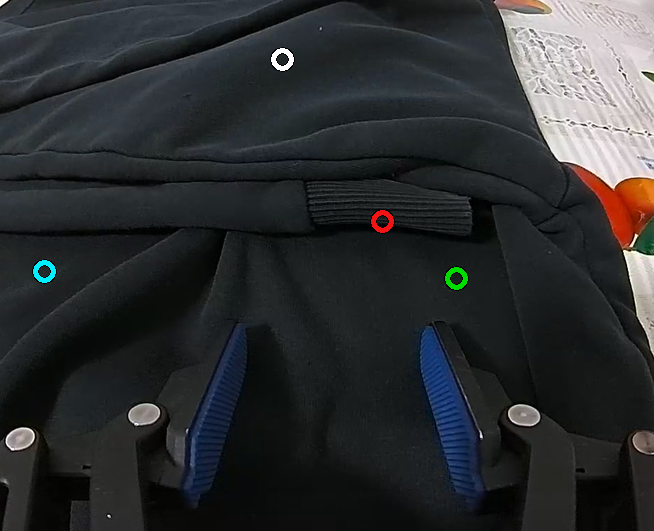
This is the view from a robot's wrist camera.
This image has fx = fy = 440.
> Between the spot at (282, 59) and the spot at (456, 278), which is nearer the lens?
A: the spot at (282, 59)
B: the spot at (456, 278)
B
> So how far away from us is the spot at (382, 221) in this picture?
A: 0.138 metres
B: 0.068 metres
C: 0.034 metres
A
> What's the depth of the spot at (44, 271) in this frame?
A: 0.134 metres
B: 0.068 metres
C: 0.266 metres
A
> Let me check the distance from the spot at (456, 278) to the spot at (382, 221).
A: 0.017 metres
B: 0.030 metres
B
